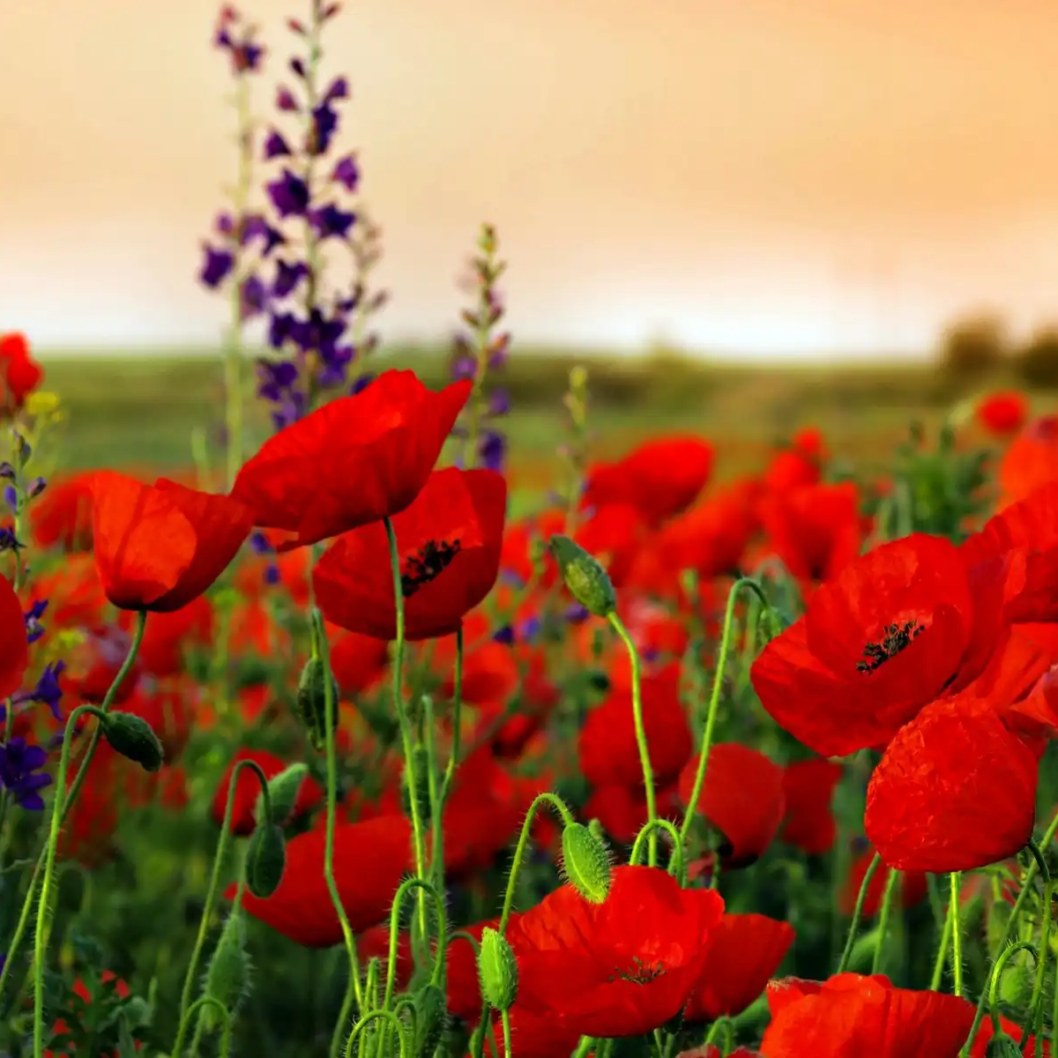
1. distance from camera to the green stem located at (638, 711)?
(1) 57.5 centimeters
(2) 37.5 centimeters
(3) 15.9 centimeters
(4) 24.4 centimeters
1
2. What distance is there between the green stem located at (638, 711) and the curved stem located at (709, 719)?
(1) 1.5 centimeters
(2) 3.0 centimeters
2
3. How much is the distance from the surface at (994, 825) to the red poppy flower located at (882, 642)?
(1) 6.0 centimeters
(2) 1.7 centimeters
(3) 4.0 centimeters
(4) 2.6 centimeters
1
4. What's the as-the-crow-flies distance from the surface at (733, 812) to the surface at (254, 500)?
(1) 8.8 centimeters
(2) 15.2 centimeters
2
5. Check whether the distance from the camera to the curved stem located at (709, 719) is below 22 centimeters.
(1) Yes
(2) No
2
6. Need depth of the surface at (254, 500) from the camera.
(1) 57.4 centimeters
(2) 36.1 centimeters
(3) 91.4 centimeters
1
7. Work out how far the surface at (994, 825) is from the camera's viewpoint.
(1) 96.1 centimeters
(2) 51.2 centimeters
2
